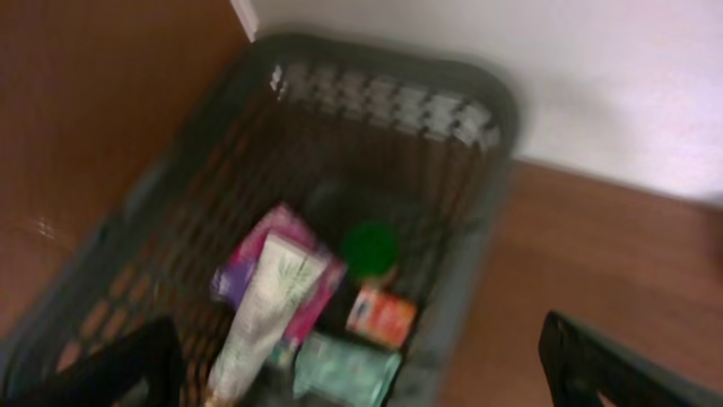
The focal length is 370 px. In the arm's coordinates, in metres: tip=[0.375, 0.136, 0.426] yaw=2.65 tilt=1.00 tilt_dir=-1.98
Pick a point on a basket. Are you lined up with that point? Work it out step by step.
Basket: at (357, 131)
Going straight down, the gripper lands at: (397, 388)
Error right in the picture ≈ -0.042 m
Error up in the picture ≈ 0.299 m
Picture right, in the arm's axes = (cos(yaw), sin(yaw)) = (cos(2.65), sin(2.65)) = (-0.882, 0.472)
Picture up, in the arm's axes = (-sin(yaw), cos(yaw)) = (-0.472, -0.882)
Move = error right · picture right + error up · picture up = -0.042 · (-0.882, 0.472) + 0.299 · (-0.472, -0.882) = (-0.104, -0.284) m
Goal = tip + move = (0.375, 0.136) + (-0.104, -0.284) = (0.271, -0.148) m
Length of the move = √((-0.104)² + (-0.284)²) = 0.302 m
Lined up (within 0.02 m)? 0.302 ≥ 0.02, so no
